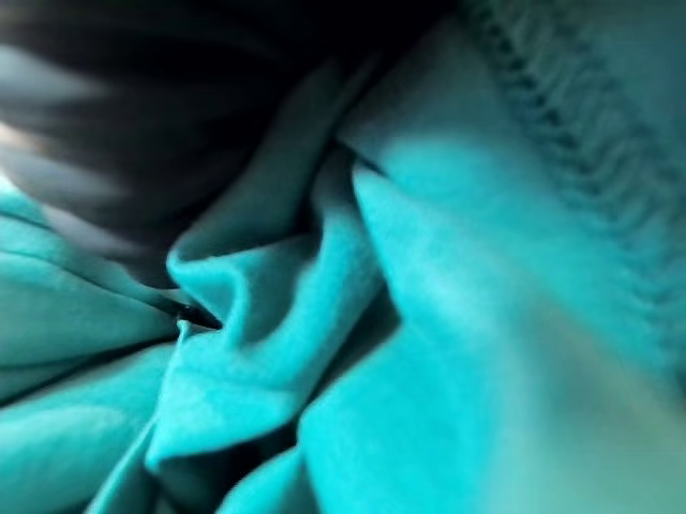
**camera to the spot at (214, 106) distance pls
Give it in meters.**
0.067 m

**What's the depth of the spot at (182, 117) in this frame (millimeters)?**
66 mm

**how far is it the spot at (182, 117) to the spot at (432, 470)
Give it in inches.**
2.9 in

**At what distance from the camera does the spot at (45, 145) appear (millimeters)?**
69 mm

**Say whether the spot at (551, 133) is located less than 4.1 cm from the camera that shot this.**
Nope

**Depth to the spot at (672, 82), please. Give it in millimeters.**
44 mm

